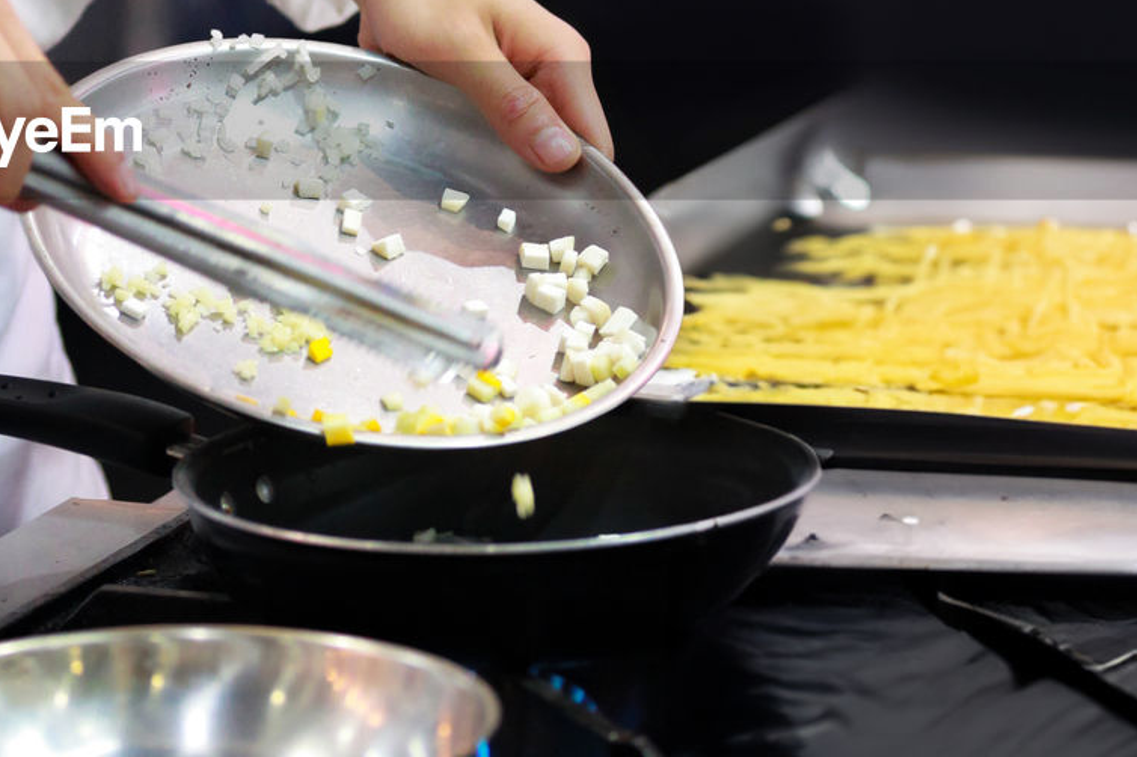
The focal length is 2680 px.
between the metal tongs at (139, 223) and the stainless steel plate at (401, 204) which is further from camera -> The stainless steel plate.
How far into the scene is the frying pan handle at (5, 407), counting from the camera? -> 1.135 m.
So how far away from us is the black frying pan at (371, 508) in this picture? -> 1.135 m.
